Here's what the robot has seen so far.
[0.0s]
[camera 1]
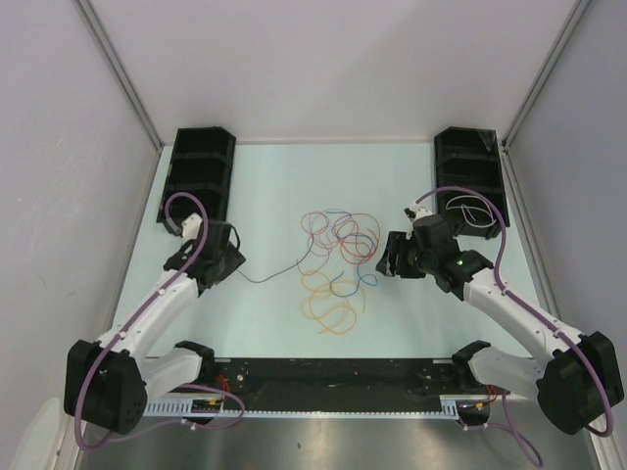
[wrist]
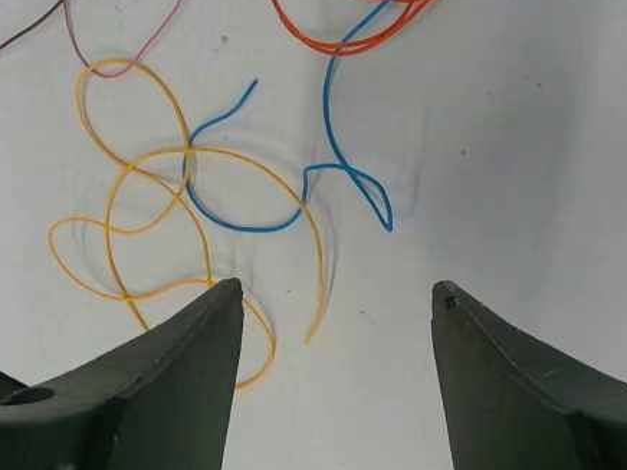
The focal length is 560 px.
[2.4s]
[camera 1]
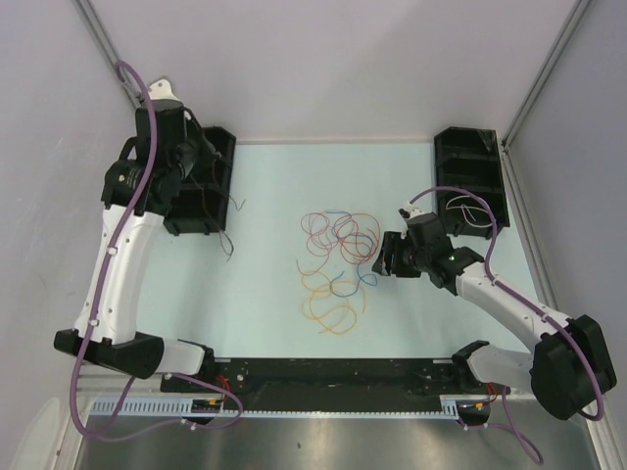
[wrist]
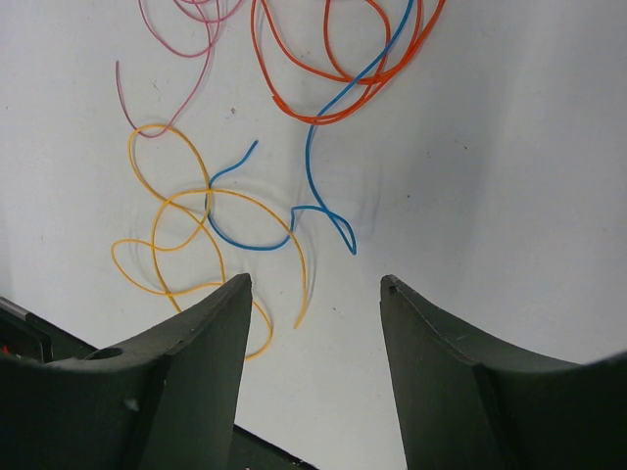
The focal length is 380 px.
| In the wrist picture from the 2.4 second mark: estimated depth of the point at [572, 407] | 4 centimeters |
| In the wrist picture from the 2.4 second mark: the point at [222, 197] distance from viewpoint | 27 centimeters |
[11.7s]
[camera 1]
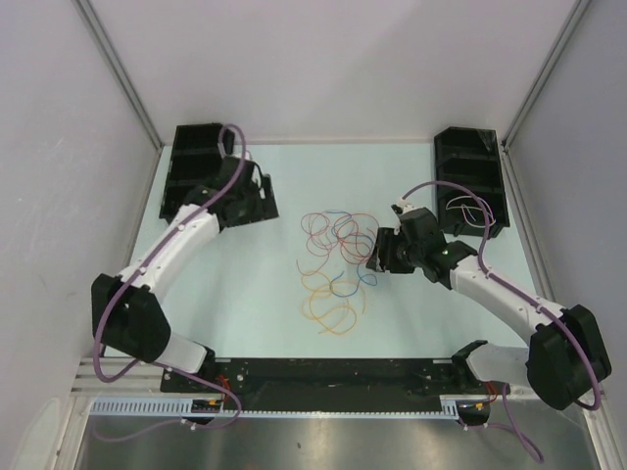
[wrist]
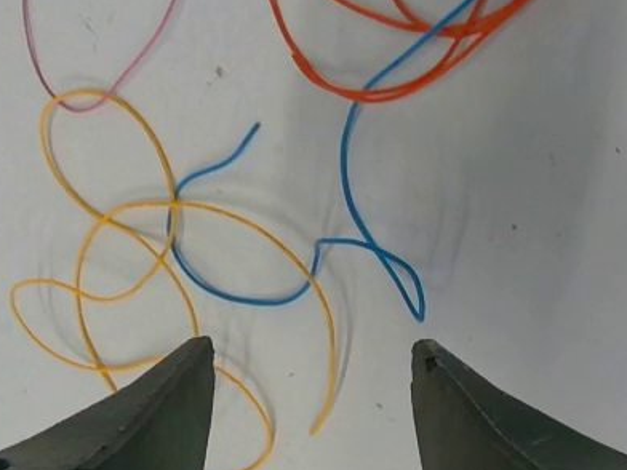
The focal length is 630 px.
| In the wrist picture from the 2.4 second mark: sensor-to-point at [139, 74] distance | 27 centimeters |
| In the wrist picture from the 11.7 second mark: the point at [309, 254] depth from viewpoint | 24 centimeters |
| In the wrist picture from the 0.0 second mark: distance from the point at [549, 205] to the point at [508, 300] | 4 centimeters |
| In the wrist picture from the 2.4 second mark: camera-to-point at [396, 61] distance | 20 centimeters |
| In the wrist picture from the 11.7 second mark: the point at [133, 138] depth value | 27 centimeters |
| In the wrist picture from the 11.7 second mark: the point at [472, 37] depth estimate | 20 centimeters |
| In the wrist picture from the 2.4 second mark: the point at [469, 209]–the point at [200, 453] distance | 17 centimeters |
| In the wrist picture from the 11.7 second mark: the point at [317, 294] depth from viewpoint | 25 centimeters |
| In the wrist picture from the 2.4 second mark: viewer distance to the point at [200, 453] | 9 centimeters |
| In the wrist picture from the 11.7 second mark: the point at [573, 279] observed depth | 20 centimeters |
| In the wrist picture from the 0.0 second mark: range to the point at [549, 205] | 22 centimeters |
